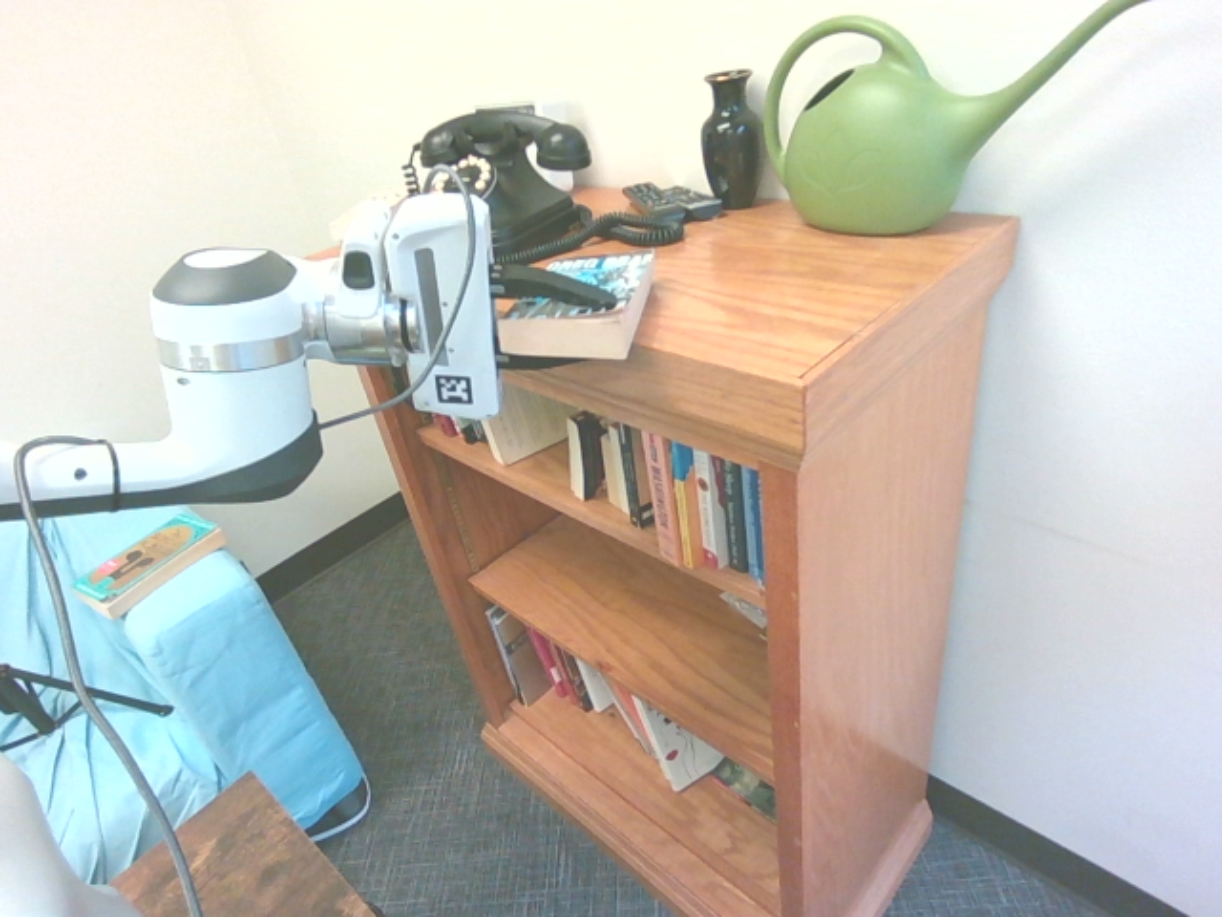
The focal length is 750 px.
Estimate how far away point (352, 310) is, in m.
0.578
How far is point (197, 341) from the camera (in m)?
0.498
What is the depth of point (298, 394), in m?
0.550
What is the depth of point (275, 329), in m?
0.521
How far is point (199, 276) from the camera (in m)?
0.497
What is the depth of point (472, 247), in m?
0.561
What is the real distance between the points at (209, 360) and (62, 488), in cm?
12.1
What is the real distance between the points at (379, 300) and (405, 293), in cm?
2.2
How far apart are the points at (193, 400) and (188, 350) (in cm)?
3.5
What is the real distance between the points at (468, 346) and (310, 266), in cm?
13.7
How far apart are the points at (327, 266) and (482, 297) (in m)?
0.124
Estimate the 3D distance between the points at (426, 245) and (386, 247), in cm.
2.9
